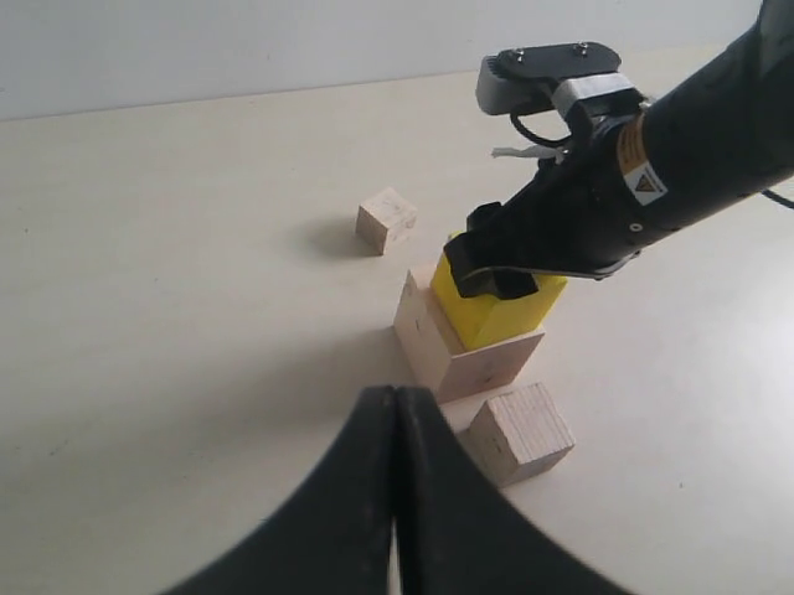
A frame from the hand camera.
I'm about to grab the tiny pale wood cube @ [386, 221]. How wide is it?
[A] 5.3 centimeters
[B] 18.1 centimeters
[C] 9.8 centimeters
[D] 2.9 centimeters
[A]
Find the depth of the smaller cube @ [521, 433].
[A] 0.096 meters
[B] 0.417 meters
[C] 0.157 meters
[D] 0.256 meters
[B]
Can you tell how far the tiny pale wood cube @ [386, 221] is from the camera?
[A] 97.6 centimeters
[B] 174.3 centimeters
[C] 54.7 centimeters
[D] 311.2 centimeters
[C]
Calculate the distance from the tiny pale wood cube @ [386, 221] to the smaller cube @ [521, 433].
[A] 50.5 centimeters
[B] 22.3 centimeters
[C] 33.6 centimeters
[B]
